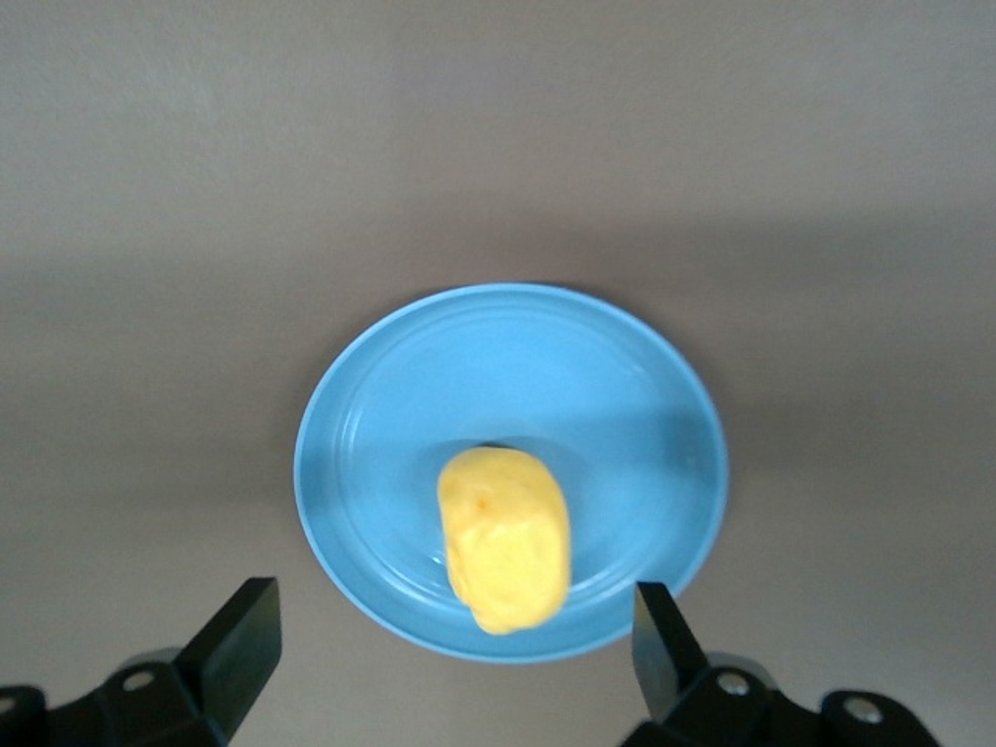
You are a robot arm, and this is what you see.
Find: distance between gripper tips and the potato seen at (x=503, y=537). Tell me briefly. -> roughly 96 mm
